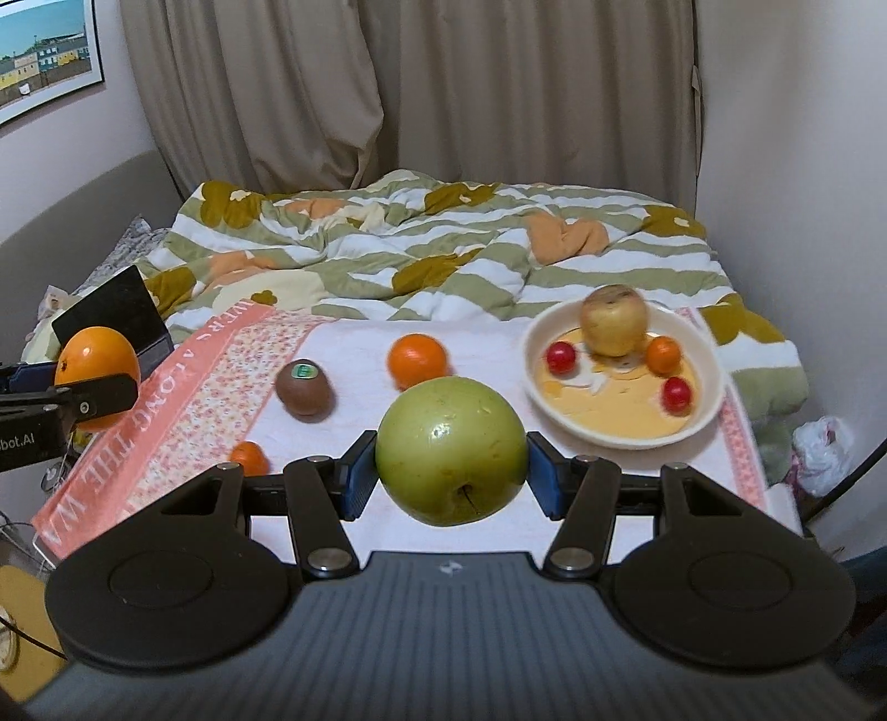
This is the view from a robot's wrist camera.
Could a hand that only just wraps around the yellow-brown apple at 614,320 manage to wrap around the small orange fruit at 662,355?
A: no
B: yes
B: yes
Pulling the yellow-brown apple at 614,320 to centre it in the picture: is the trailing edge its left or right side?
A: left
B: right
B: right
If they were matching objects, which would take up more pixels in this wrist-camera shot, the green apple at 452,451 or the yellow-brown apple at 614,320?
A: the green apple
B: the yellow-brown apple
A: the green apple
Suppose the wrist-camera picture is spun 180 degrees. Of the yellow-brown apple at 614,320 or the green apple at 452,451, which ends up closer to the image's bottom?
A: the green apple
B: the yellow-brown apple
B: the yellow-brown apple
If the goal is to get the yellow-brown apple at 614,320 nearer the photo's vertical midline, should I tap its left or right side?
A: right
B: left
A: right
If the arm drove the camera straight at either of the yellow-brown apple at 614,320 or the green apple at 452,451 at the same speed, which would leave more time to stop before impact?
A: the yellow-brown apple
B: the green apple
A: the yellow-brown apple
